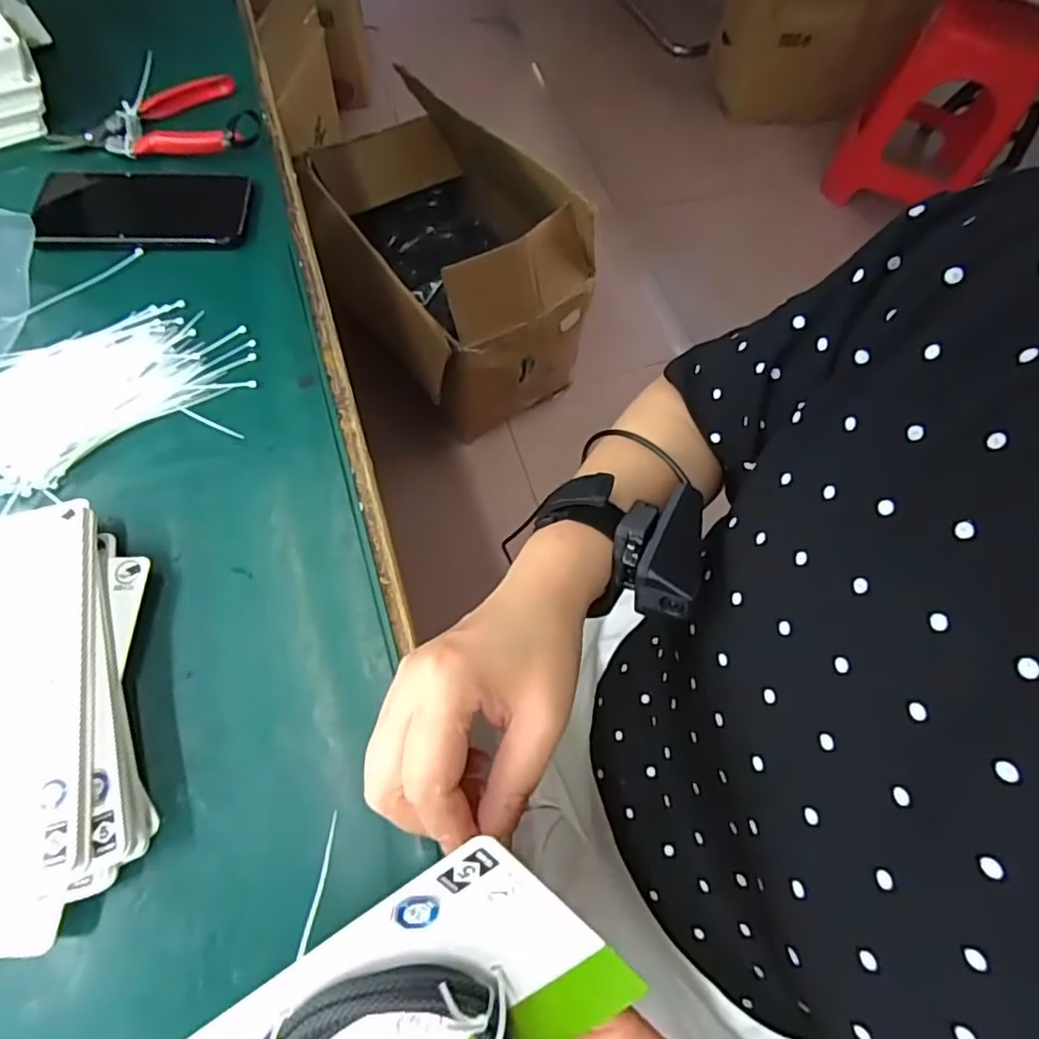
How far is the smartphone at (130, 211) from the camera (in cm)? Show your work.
Edges: (33, 209), (252, 212)
Physical span across the view ≈ 17.3 cm
Span in pixels = √((252 − 33)² + (212 − 209)²) = 219 px
Focal length ≈ 610 px
Depth = focal length × physical span ÷ span in pixels = 610 × 17.3 ÷ 219 = 48.2 cm
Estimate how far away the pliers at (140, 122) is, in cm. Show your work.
Edges: (50, 145), (237, 87)
Physical span across the view ≈ 16.9 cm
Span in pixels = √((237 − 50)² + (145 − 87)²) = 196 px
Depth = focal length × physical span ÷ span in pixels = 610 × 16.9 ÷ 196 = 52.6 cm
